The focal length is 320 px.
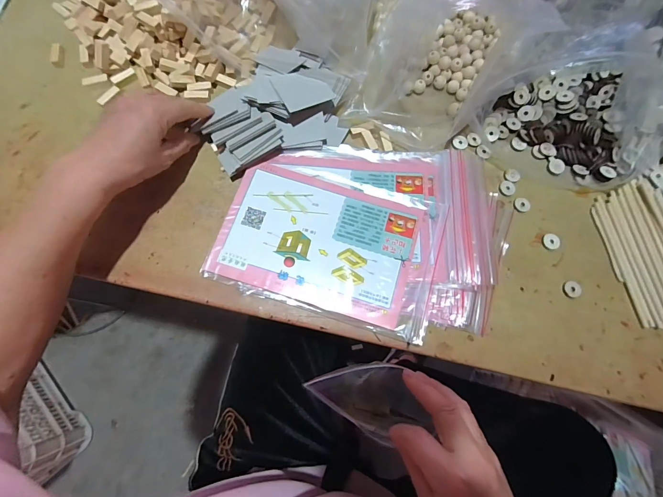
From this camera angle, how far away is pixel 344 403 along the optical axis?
18.50 inches

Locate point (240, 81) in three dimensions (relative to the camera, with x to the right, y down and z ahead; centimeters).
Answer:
(-11.7, -21.4, 41.2)

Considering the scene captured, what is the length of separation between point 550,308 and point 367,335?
20.9 cm

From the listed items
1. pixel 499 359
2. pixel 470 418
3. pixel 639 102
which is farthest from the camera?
pixel 639 102

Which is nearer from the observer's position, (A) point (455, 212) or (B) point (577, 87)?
(A) point (455, 212)

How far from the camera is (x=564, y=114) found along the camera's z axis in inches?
16.06

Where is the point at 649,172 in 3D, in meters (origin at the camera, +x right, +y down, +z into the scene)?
(0.378, -0.090, 0.383)

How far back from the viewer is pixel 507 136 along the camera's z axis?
416mm

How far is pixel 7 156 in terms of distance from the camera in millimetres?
375

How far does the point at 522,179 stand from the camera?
0.403 m

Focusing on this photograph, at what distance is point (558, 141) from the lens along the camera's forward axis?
0.406 meters

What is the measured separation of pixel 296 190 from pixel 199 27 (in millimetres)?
244

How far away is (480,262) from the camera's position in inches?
13.66

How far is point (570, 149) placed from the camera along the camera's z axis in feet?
1.321

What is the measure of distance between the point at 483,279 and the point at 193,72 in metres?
0.429

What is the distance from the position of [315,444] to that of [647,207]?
49.5cm

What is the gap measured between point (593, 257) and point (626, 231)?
0.166 feet

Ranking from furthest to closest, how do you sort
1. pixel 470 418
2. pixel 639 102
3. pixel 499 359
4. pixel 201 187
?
pixel 639 102 > pixel 201 187 > pixel 499 359 > pixel 470 418

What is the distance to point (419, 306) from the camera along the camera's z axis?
0.341m

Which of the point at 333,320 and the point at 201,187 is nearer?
the point at 333,320

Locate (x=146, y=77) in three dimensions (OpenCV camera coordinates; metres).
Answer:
(-0.237, -0.219, 0.412)

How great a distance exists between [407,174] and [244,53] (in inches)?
10.46

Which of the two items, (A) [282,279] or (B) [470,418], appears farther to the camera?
(A) [282,279]
